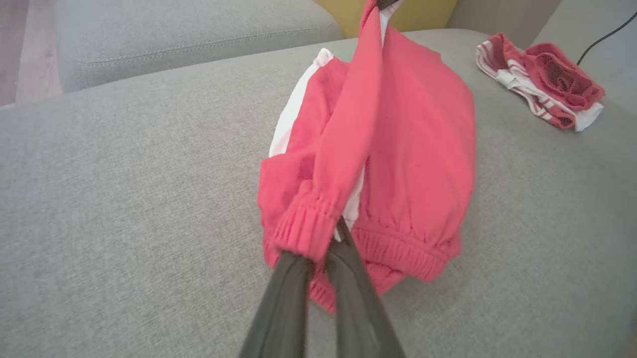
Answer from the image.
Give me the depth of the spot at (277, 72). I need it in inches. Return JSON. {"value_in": 11.3}
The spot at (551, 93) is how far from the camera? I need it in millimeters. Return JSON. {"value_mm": 312}
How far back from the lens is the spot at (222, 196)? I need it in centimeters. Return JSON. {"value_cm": 17.2}
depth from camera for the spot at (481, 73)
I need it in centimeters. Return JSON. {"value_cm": 34.6}
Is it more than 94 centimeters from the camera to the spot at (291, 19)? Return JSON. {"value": false}
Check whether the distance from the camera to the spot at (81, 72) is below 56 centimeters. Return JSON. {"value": true}
